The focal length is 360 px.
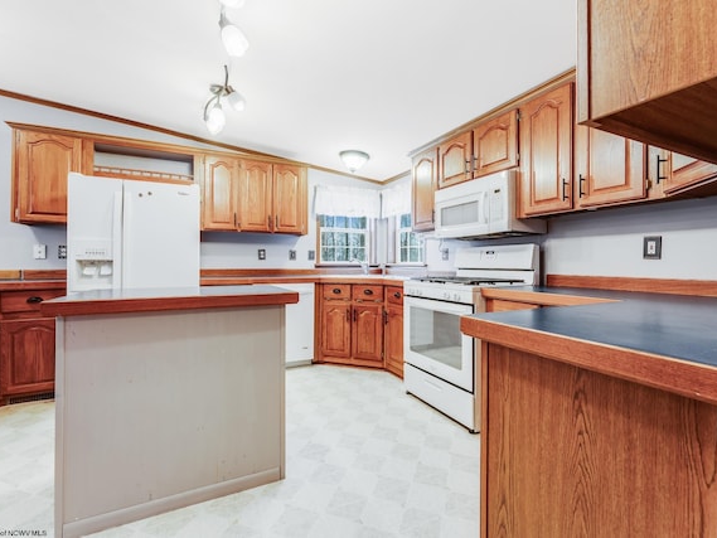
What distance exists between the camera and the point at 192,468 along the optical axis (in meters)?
1.52

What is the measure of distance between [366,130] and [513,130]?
1.27 meters

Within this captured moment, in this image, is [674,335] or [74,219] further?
[74,219]

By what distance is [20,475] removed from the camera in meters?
1.75

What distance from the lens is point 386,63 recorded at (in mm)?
2185

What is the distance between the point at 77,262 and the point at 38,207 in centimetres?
70

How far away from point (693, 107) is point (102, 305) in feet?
5.72

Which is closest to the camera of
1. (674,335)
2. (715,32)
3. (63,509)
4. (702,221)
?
(715,32)

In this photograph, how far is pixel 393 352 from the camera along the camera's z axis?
318 centimetres

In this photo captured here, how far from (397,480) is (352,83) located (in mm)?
2411

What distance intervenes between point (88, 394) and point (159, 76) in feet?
7.55

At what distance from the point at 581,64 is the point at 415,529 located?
157 centimetres

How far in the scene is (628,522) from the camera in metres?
0.60

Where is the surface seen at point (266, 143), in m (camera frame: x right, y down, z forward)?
(-0.93, -1.27, 3.62)

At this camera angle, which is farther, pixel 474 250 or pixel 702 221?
pixel 474 250

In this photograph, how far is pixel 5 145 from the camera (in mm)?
2986

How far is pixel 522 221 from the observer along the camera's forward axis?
2.38 meters

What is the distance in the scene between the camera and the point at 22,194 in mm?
2850

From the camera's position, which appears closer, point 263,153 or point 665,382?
point 665,382

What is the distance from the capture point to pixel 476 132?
2.65 meters

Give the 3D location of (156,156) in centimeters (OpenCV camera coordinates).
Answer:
(-198, -111, 356)

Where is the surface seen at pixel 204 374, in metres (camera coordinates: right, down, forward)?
(-0.65, 0.45, 1.54)

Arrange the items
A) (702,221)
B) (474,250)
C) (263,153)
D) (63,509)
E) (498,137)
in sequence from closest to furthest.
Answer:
(63,509)
(702,221)
(498,137)
(474,250)
(263,153)
